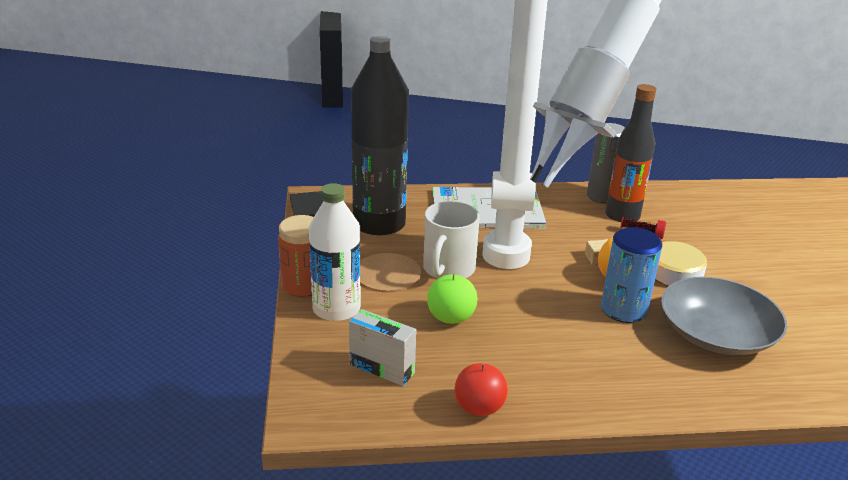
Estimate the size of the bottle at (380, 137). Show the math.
True size ~ 31.6 cm
Opposite edges: (380, 36), (380, 234)
Apparent size = 234 - 36 = 198 px
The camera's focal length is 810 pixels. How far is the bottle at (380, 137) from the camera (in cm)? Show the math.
Distance = focal length * true size / apparent size = 810 * 31.6 / 198 = 129.3 cm
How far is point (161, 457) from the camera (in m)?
2.117
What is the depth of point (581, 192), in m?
1.460
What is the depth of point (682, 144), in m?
3.897
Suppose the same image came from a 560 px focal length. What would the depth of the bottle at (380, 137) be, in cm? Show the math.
Distance = focal length * true size / apparent size = 560 * 31.6 / 198 = 89.4 cm
